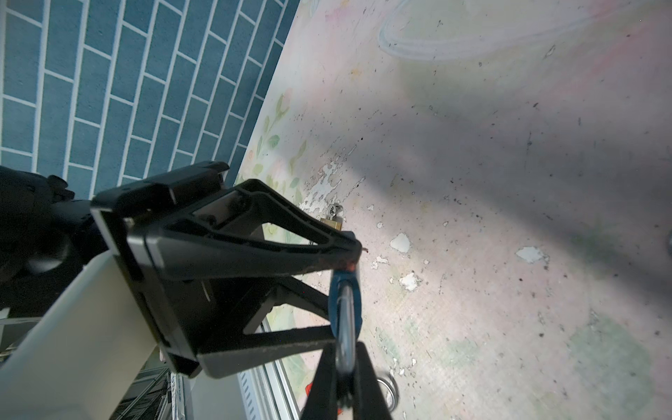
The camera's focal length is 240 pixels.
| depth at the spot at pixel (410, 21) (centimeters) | 26.8 |
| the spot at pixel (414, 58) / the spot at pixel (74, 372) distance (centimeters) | 32.2 |
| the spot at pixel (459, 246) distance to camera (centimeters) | 19.5 |
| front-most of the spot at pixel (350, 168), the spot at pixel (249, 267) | spot at pixel (249, 267) |
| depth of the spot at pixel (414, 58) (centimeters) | 25.5 |
